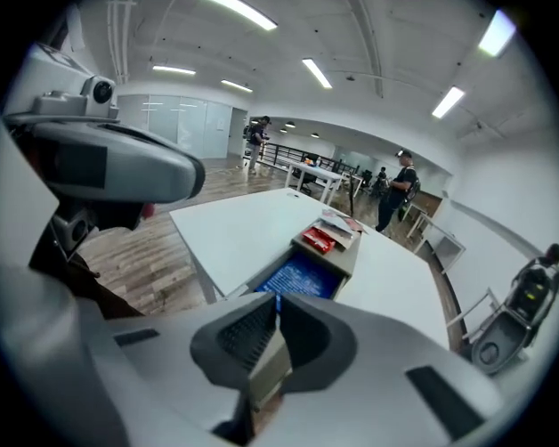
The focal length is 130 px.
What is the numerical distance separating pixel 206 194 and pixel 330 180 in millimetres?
2026

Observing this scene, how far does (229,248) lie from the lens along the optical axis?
26.3 centimetres

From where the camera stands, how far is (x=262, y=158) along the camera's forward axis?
18.454 ft

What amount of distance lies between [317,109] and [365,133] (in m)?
1.71

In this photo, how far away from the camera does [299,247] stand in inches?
8.98

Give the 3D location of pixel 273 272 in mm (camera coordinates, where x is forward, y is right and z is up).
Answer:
(218, -10, -82)

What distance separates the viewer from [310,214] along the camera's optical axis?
0.50m

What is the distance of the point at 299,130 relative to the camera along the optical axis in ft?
16.12

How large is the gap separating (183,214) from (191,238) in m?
0.11

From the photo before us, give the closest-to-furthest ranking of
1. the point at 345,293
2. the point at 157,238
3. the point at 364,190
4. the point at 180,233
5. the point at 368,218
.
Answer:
the point at 345,293, the point at 180,233, the point at 157,238, the point at 368,218, the point at 364,190

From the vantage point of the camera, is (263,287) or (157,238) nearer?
(263,287)

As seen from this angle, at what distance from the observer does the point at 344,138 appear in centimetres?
434.3

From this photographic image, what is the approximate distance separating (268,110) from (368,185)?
16.638 ft

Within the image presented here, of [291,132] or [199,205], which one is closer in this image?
[199,205]

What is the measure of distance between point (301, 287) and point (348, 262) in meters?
0.09

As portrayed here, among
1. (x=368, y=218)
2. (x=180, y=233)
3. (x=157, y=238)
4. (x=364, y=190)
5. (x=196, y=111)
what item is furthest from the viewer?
(x=364, y=190)

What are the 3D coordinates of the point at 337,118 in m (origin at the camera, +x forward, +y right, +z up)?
(3.322, 1.773, 3.208)

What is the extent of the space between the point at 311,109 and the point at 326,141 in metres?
1.42

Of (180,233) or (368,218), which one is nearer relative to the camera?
(180,233)

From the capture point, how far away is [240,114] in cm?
475.0

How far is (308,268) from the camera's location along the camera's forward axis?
0.764 ft

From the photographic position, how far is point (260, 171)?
13.928ft

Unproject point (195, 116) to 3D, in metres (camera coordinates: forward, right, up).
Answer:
(3.567, -2.974, 3.812)
